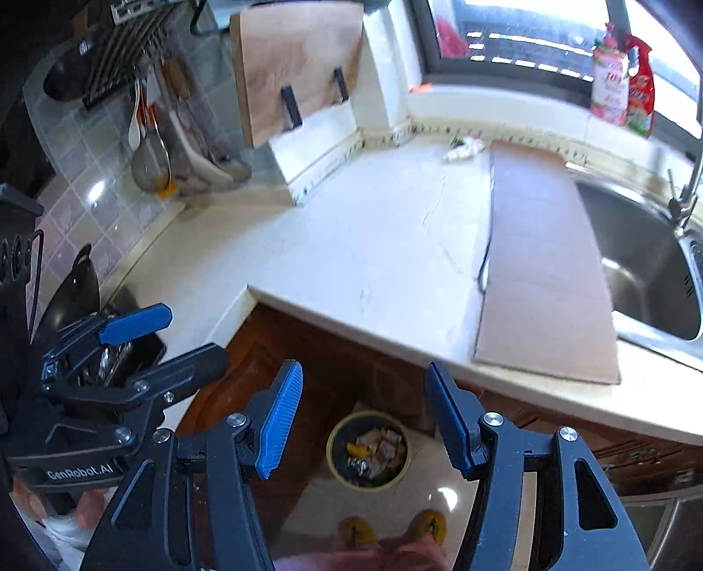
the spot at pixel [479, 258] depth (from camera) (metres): 0.319
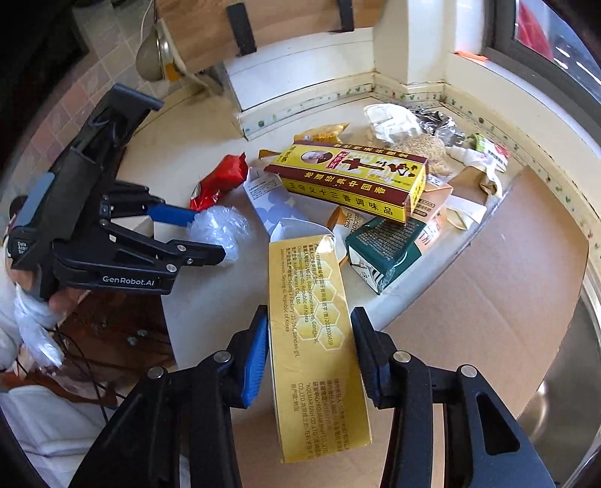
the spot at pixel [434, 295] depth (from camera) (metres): 0.174
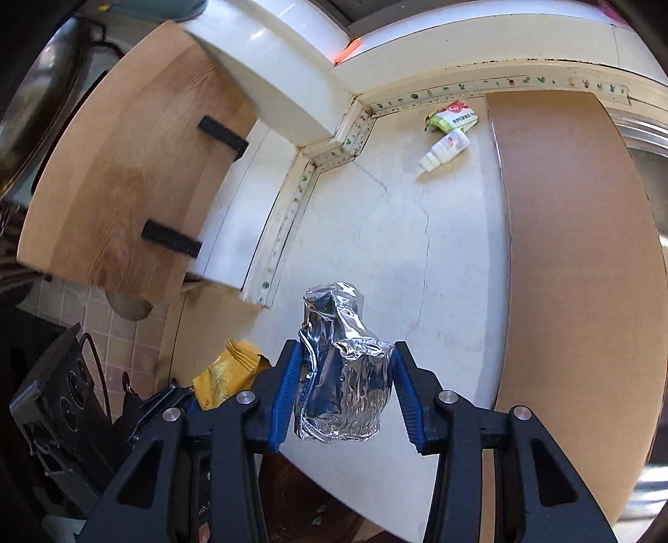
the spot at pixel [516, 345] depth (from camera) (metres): 0.172
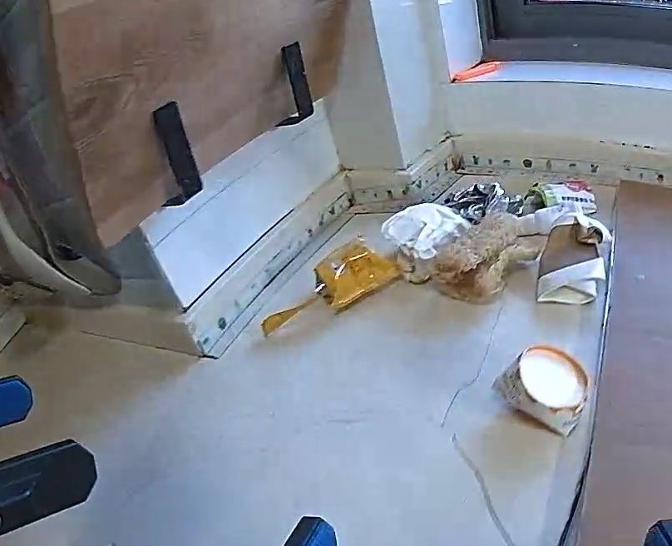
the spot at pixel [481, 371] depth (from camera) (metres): 0.376
